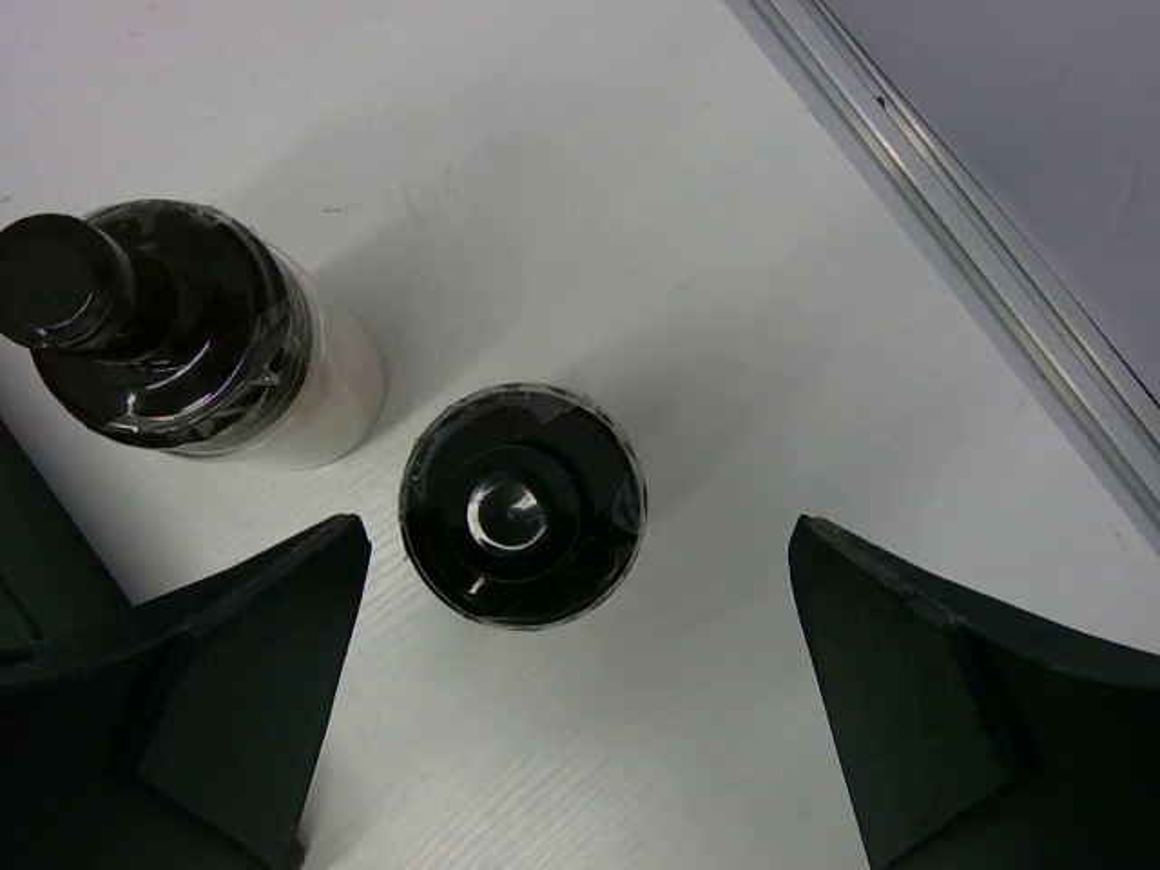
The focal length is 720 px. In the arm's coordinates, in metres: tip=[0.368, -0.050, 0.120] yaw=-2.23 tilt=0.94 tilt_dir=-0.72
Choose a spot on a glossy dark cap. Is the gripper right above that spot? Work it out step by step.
Glossy dark cap: pixel (66, 281)
Where the gripper would land: (573, 531)
Error right in the image: about -0.091 m
Error up in the image: about 0.046 m
Image right, in the arm's axes = (cos(yaw), sin(yaw)) = (cos(-2.23), sin(-2.23)) = (-0.612, -0.790)
Image up, in the arm's axes = (-sin(yaw), cos(yaw)) = (0.790, -0.612)
Move = error right * image right + error up * image up = -0.091 * (-0.612, -0.790) + 0.046 * (0.790, -0.612) = (0.092, 0.044) m
Target = tip + move = (0.368, -0.050) + (0.092, 0.044) = (0.460, -0.006) m
Length of the move = sqrt(0.092^2 + 0.044^2) = 0.102 m
Lined up (within 0.02 m)? 0.102 >= 0.02, so no
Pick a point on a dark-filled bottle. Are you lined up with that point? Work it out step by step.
Dark-filled bottle: pixel (178, 336)
Where the gripper would land: (573, 531)
Error right in the image: about -0.082 m
Error up in the image: about 0.041 m
Image right, in the arm's axes = (cos(yaw), sin(yaw)) = (cos(-2.23), sin(-2.23)) = (-0.612, -0.790)
Image up, in the arm's axes = (-sin(yaw), cos(yaw)) = (0.790, -0.612)
Move = error right * image right + error up * image up = -0.082 * (-0.612, -0.790) + 0.041 * (0.790, -0.612) = (0.083, 0.040) m
Target = tip + move = (0.368, -0.050) + (0.083, 0.040) = (0.451, -0.010) m
Length of the move = sqrt(0.083^2 + 0.040^2) = 0.092 m
Lined up (within 0.02 m)? 0.092 >= 0.02, so no
